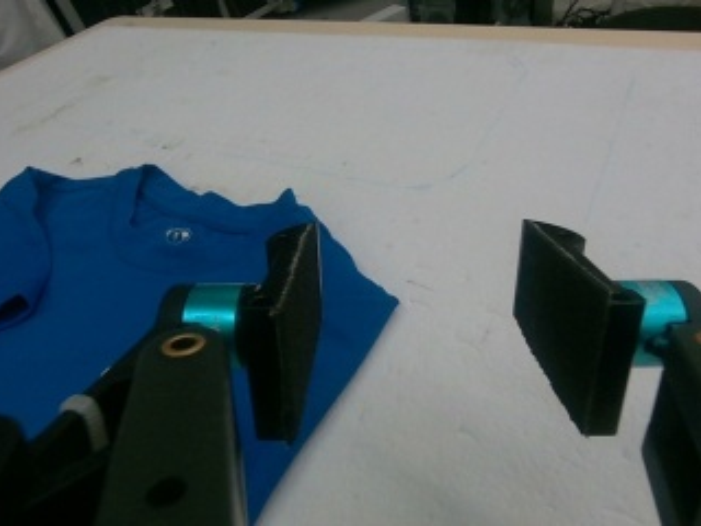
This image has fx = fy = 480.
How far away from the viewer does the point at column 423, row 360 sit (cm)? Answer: About 19.2 centimetres.
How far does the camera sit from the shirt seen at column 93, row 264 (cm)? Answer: The camera is 27.9 centimetres from the shirt seen at column 93, row 264.
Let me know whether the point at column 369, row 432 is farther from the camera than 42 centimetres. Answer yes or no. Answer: no
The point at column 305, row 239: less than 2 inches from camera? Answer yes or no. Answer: no
